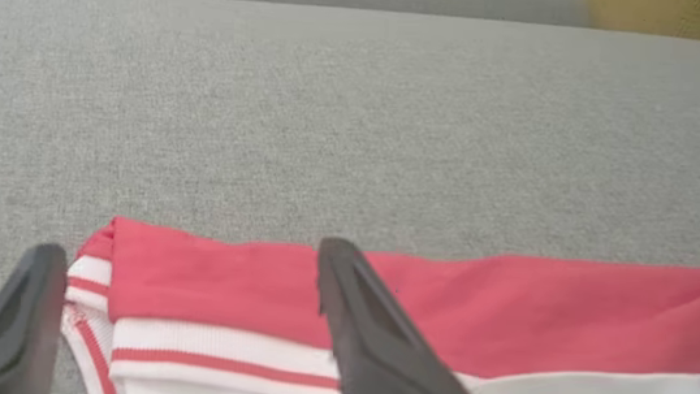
Estimate how far the spot at (221, 17) lies from the spot at (206, 359) in the physical scene. 9.8 inches
Estimate how far the spot at (632, 316) lies from the spot at (310, 360) in the physical scene. 4.4 inches
Estimate how far the spot at (81, 70) lies from the spot at (281, 345) in the physical scene. 7.1 inches
